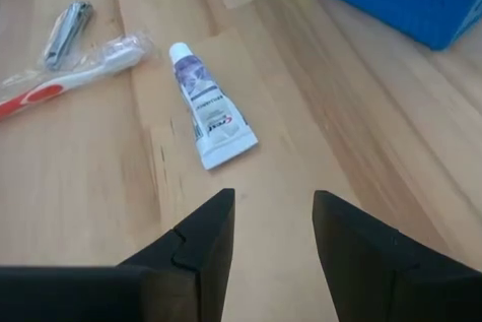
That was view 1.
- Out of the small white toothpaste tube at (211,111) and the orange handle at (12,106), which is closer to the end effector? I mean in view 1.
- The small white toothpaste tube.
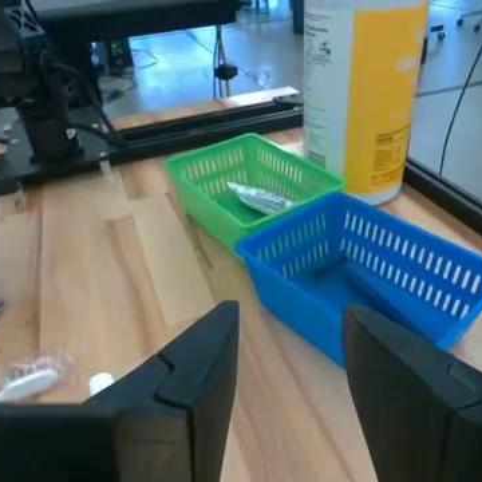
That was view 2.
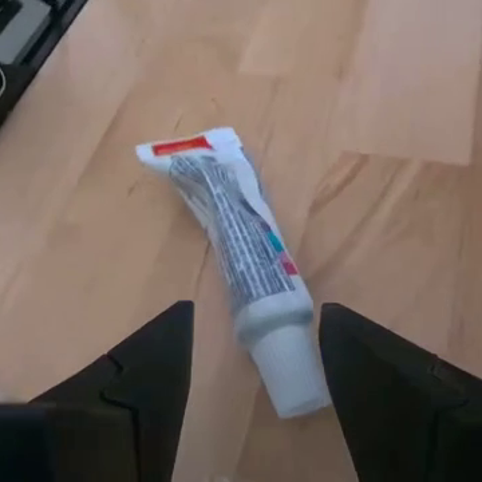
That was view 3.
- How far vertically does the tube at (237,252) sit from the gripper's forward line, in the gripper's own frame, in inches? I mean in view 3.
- Up by 0.5in.
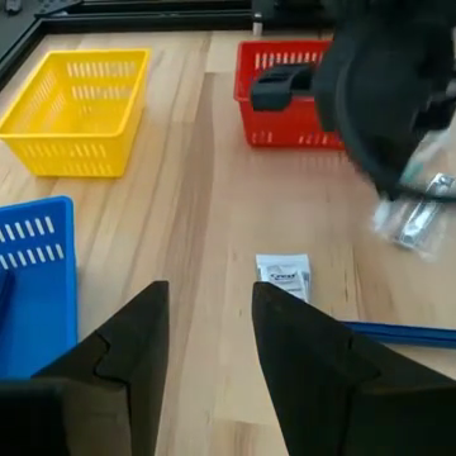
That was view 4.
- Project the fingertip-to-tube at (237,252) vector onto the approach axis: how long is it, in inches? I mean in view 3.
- Approximately 0.6in.
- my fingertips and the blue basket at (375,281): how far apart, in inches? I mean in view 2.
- Approximately 10.2in.
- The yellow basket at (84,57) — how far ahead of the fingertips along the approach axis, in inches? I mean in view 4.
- Approximately 14.6in.
